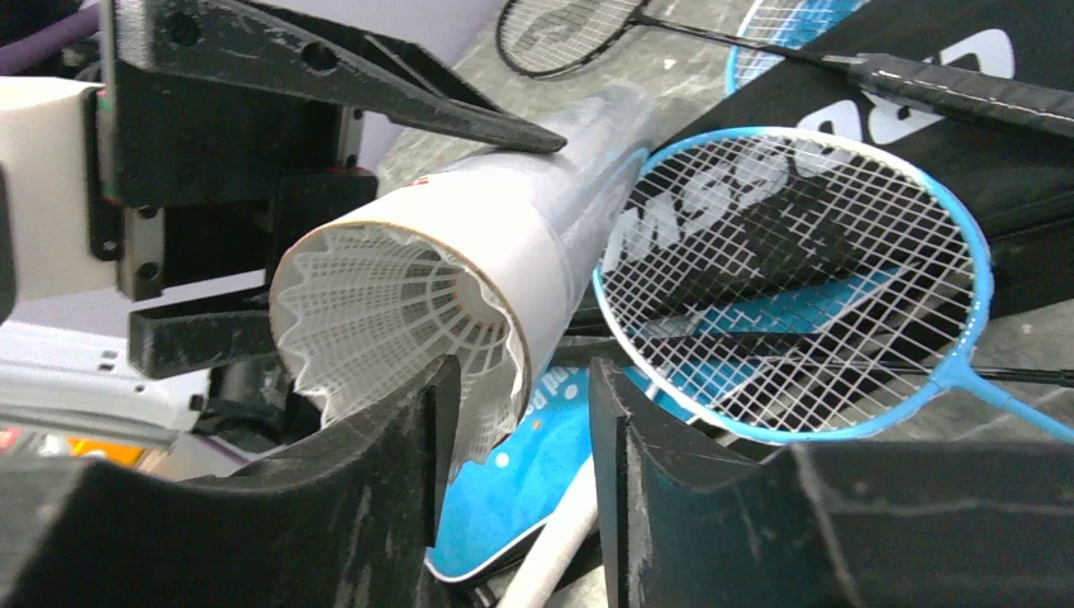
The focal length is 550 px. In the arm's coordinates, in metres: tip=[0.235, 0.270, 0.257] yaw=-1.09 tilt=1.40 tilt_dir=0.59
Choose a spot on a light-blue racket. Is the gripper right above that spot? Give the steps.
Light-blue racket: at (792, 237)
Spot straight below the gripper: (746, 486)
Offset right in the picture ≈ 0.055 m
Offset up in the picture ≈ 0.146 m
Picture right, in the arm's axes = (cos(yaw), sin(yaw)) = (cos(-1.09), sin(-1.09)) = (0.462, -0.887)
Picture up, in the arm's axes = (-sin(yaw), cos(yaw)) = (0.887, 0.462)
Move = offset right × picture right + offset up × picture up = 0.055 × (0.462, -0.887) + 0.146 × (0.887, 0.462) = (0.155, 0.019) m
New position = tip + move = (0.235, 0.270) + (0.155, 0.019) = (0.390, 0.289) m
Distance to move = √(0.155² + 0.019²) = 0.156 m
Lined up (within 0.02 m)? 0.156 ≥ 0.02, so no
